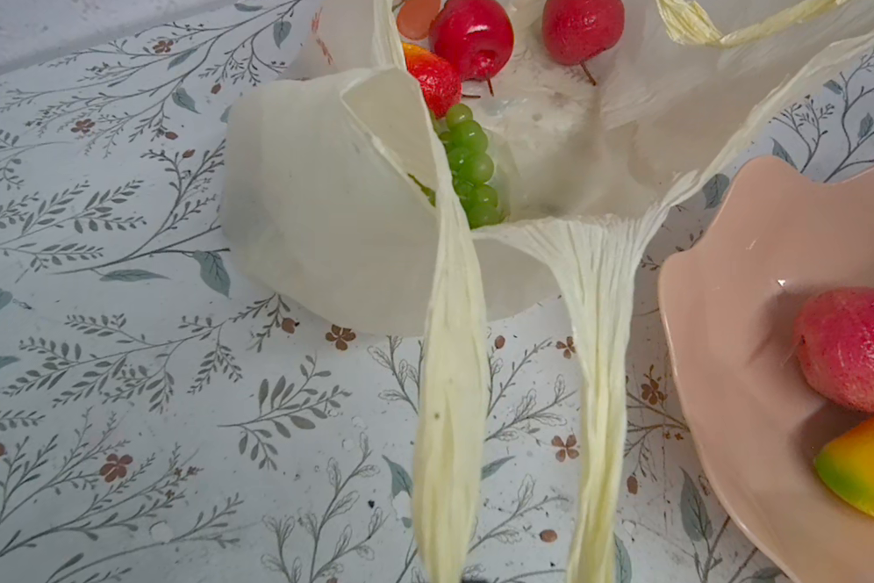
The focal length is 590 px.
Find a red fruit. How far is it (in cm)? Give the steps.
Pixel: (471, 34)
Opposite edges: (443, 7), (506, 63)
Span in the image = √((506 − 443)² + (63 − 7)²) = 84 px
Real span ≈ 5.6 cm
Distance from the camera = focal length × real span ÷ span in the image = 590 × 5.6 ÷ 84 = 39.3 cm
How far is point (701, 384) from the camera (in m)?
0.295
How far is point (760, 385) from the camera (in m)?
0.311
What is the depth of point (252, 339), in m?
0.330
